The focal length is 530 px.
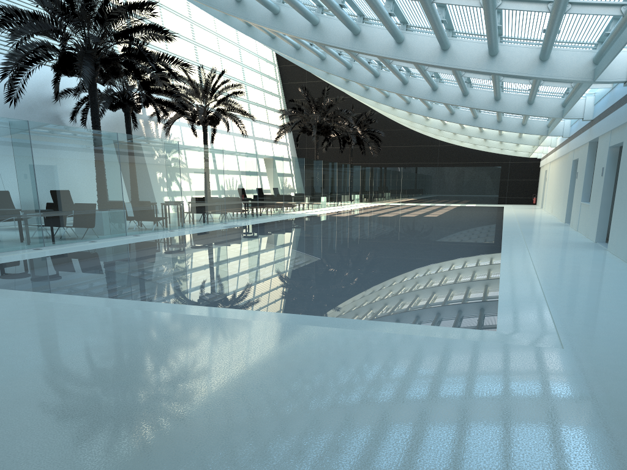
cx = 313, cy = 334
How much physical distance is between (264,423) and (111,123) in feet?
78.2

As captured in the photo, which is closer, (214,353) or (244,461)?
(244,461)

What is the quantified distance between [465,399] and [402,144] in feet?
133

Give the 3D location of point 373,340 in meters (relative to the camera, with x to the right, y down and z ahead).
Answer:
(0.54, 0.06, 4.86)

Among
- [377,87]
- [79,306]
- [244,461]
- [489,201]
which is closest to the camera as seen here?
[244,461]

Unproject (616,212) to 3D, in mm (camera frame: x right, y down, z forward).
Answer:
(6325, -2542, 11152)

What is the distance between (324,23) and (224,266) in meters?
6.10

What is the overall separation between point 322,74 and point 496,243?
14155 millimetres

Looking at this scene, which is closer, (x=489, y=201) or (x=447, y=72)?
(x=447, y=72)

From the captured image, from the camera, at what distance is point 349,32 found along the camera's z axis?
11.4m

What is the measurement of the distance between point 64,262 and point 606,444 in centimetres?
962

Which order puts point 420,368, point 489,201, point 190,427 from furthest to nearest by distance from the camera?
point 489,201 > point 420,368 > point 190,427

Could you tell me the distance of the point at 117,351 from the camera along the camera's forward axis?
14.8 ft

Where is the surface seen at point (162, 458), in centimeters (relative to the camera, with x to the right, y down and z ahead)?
(-78, 64, 276)

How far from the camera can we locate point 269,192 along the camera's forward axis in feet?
75.7

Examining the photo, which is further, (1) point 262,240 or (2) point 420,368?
(1) point 262,240

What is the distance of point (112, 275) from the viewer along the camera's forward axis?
8584 millimetres

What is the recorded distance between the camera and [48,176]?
11.9 m

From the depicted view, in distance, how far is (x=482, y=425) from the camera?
3157 millimetres

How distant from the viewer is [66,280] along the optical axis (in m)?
8.08

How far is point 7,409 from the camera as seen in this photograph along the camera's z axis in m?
3.36

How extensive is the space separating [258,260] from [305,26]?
5.52 metres

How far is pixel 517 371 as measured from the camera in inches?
160
